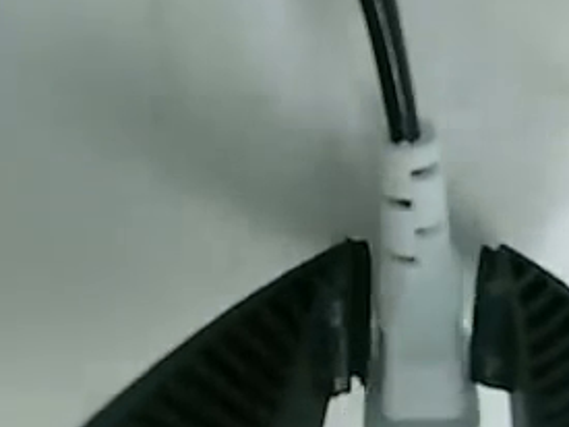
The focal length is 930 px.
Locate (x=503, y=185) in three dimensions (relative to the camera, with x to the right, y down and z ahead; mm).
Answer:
(27, -3, 114)

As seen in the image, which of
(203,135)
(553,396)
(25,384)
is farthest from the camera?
(25,384)

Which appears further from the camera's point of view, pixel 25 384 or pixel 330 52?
pixel 25 384

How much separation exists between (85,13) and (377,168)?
3.8cm

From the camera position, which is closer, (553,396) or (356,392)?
(553,396)

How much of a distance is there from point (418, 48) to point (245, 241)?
35 mm

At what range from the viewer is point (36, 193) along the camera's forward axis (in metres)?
0.125

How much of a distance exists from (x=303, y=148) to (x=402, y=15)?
0.070 ft

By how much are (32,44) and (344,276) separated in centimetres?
4.6

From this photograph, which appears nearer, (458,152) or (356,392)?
(458,152)

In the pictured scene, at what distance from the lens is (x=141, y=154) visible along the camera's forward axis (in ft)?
0.394

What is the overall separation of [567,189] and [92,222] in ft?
0.201

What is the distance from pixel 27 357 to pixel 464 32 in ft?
0.255

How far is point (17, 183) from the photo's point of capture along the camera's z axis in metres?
0.125

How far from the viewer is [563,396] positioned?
0.096 meters

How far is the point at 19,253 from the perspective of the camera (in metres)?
0.131

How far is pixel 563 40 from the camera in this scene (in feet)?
0.338

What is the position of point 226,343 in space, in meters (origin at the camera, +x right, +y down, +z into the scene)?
(-0.006, 0.014, 0.107)

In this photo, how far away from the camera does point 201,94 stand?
11.4 centimetres

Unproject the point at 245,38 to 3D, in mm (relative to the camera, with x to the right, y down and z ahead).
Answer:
(-5, -20, 110)

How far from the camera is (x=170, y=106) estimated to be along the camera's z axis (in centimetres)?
11.6

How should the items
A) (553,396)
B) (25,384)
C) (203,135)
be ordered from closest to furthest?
(553,396)
(203,135)
(25,384)

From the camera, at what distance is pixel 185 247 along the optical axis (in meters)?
0.126
